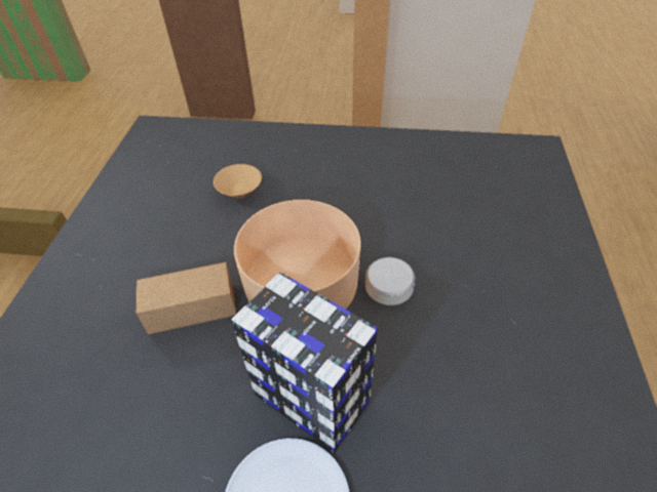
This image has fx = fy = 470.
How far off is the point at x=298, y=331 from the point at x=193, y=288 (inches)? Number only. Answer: 12
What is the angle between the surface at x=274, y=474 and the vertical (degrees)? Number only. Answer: 90
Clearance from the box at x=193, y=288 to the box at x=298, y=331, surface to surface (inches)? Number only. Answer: 5
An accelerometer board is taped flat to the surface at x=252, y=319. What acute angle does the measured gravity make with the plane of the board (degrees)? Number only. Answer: 90
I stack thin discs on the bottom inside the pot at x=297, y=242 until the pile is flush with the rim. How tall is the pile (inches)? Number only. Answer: 4
